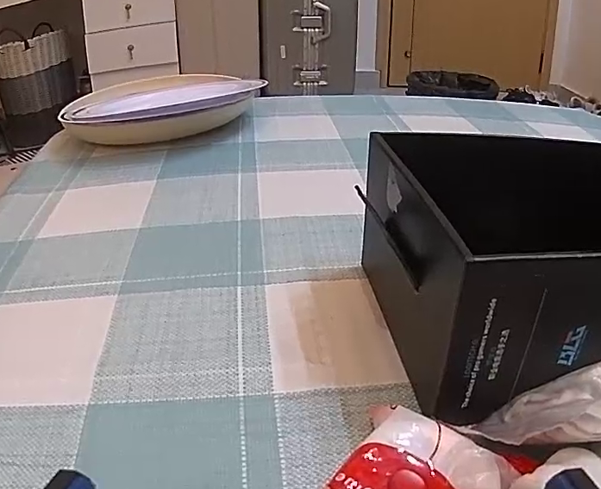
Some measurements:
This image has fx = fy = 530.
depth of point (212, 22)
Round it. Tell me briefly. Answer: Maybe 180 centimeters.
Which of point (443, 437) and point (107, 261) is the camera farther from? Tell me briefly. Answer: Point (107, 261) is farther.
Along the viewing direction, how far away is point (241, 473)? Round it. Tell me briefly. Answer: 17 centimeters or so.
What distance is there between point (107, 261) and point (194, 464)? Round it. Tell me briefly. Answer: About 16 centimeters, straight-line.
